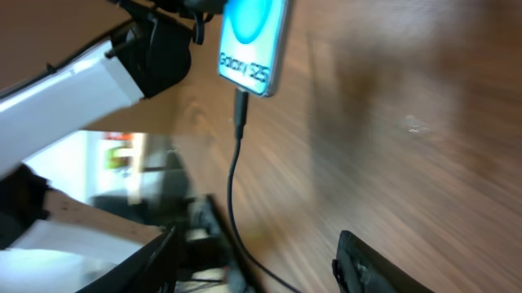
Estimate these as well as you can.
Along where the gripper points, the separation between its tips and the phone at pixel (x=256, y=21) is 96 mm.
